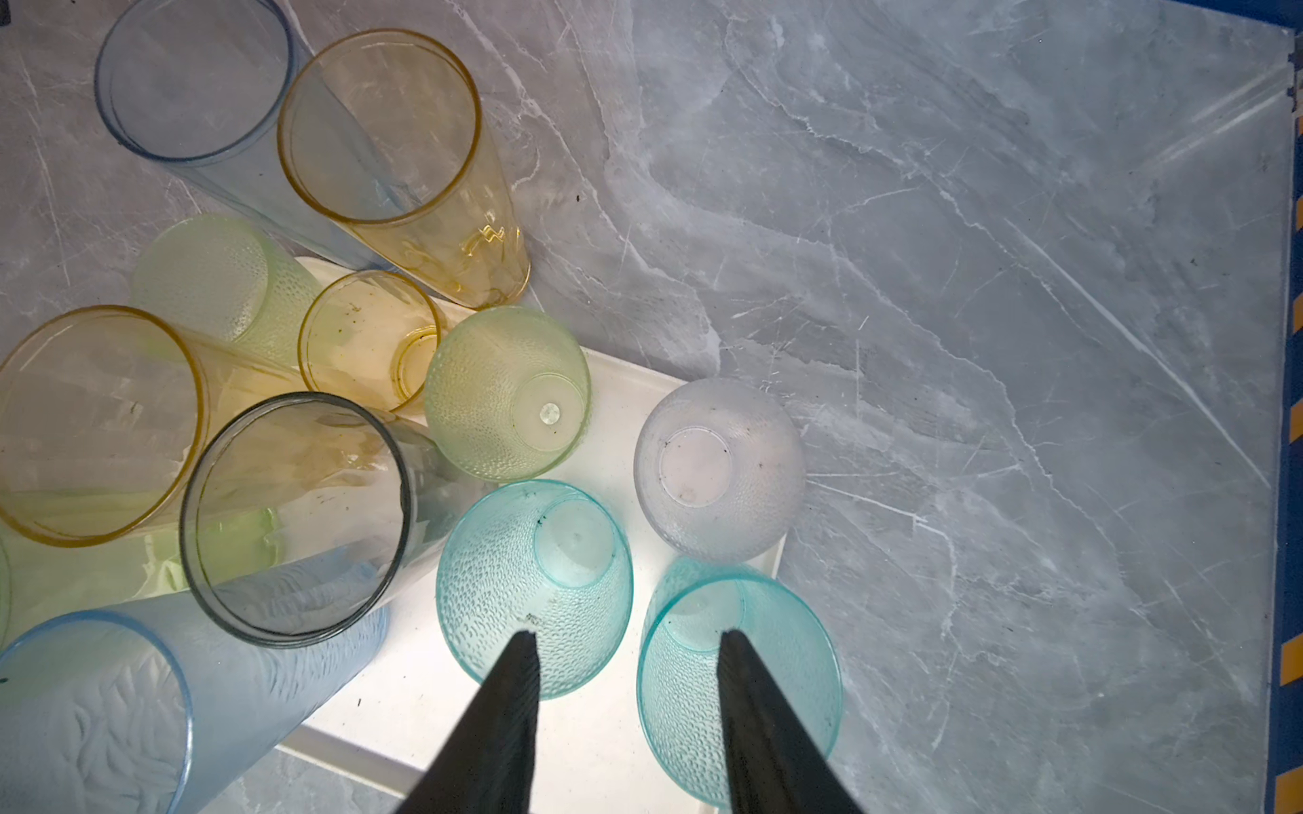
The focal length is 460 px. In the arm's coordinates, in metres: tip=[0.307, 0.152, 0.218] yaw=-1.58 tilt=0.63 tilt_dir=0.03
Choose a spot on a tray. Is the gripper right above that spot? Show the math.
Tray: at (377, 733)
Going straight down, the gripper lands at: (638, 568)
Error right in the image: about -0.163 m
Error up in the image: about -0.112 m
Image right, in the arm's axes = (cos(yaw), sin(yaw)) = (cos(-1.58), sin(-1.58)) = (-0.009, -1.000)
Image up, in the arm's axes = (-sin(yaw), cos(yaw)) = (1.000, -0.009)
Move = error right * image right + error up * image up = -0.163 * (-0.009, -1.000) + (-0.112) * (1.000, -0.009) = (-0.111, 0.164) m
Goal = tip + move = (0.307, 0.152) + (-0.111, 0.164) = (0.196, 0.316) m
Length of the move = sqrt((-0.111)^2 + 0.164^2) = 0.198 m
Lined up (within 0.02 m)? 0.198 >= 0.02, so no
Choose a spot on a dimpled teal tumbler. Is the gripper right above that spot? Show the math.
Dimpled teal tumbler: at (536, 566)
Going straight down, the gripper lands at: (638, 568)
Error right in the image: about -0.043 m
Error up in the image: about -0.001 m
Image right, in the arm's axes = (cos(yaw), sin(yaw)) = (cos(-1.58), sin(-1.58)) = (-0.009, -1.000)
Image up, in the arm's axes = (-sin(yaw), cos(yaw)) = (1.000, -0.009)
Move = error right * image right + error up * image up = -0.043 * (-0.009, -1.000) + (-0.001) * (1.000, -0.009) = (-0.001, 0.043) m
Goal = tip + move = (0.307, 0.152) + (-0.001, 0.043) = (0.306, 0.195) m
Length of the move = sqrt((-0.001)^2 + 0.043^2) = 0.043 m
Lined up (within 0.02 m)? 0.043 >= 0.02, so no
